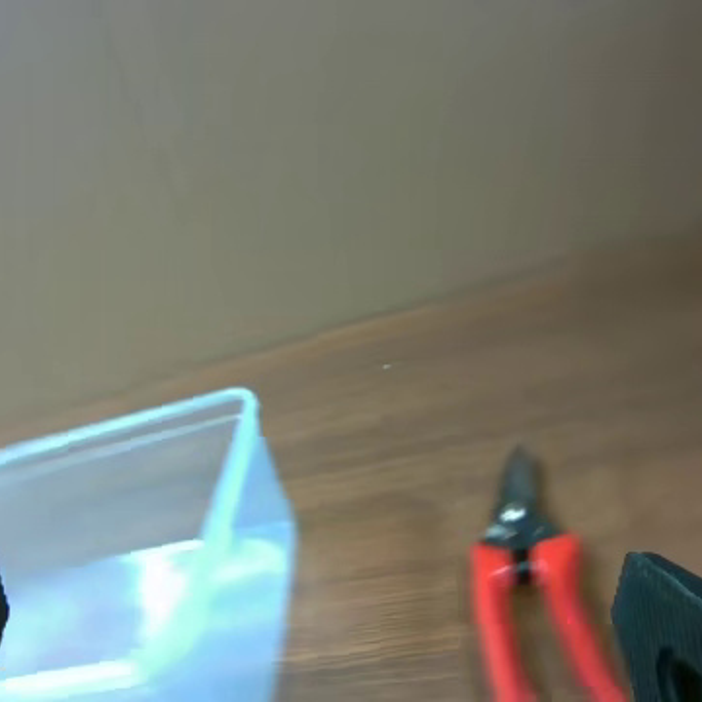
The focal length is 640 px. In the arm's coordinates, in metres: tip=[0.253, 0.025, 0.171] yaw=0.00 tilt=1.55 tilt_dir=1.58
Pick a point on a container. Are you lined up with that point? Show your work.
Container: at (129, 509)
Spot straight below the gripper: below the picture
Offset right in the picture: about -0.178 m
Offset up in the picture: about 0.246 m
Picture right, in the arm's axes = (cos(yaw), sin(yaw)) = (cos(0.00), sin(0.00)) = (1.000, 0.000)
Picture up, in the arm's axes = (-sin(yaw), cos(yaw)) = (0.000, 1.000)
Move = offset right * picture right + offset up * picture up = -0.178 * (1.000, 0.000) + 0.246 * (0.000, 1.000) = (-0.178, 0.246) m
Target = tip + move = (0.253, 0.025) + (-0.178, 0.246) = (0.075, 0.271) m
Length of the move = sqrt((-0.178)^2 + 0.246^2) = 0.304 m
Lined up (within 0.02 m)? 0.304 >= 0.02, so no
